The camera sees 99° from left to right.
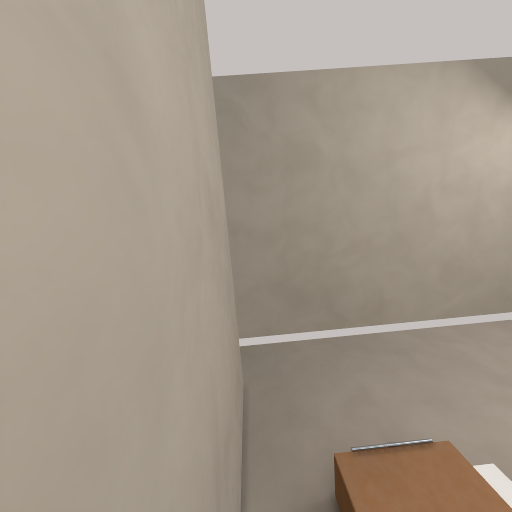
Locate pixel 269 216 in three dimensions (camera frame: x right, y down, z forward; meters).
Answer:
(0.137, -0.401, 2.228)

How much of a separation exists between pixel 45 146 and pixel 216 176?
3.488 ft

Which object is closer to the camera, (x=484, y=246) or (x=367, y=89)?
(x=367, y=89)

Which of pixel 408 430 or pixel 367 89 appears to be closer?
pixel 408 430

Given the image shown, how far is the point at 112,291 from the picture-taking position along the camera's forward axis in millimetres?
221

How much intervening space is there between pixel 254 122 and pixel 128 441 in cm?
236.9

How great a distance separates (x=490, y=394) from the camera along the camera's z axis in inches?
57.34

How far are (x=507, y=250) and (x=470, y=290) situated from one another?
56.6cm

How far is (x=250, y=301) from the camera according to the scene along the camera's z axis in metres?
2.357

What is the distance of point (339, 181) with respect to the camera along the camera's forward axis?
2.202m

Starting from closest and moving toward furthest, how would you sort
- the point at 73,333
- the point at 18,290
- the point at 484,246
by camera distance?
the point at 18,290, the point at 73,333, the point at 484,246

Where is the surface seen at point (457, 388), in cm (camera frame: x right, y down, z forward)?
(140.0, 92.1, 152.6)

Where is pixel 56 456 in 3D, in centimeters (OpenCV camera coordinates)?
(-13.4, 13.5, 14.7)

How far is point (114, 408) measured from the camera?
20.9cm

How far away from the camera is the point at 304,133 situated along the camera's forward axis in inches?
83.47

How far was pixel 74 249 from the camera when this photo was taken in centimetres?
17.8

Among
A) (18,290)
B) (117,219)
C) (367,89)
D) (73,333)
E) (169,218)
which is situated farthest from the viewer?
(367,89)

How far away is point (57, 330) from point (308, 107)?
2505mm

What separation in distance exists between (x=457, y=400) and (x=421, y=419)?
1.105ft

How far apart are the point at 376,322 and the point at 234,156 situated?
2331 millimetres

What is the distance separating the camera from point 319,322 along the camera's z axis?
2.426m

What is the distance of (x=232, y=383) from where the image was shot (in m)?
1.076

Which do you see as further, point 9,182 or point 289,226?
point 289,226
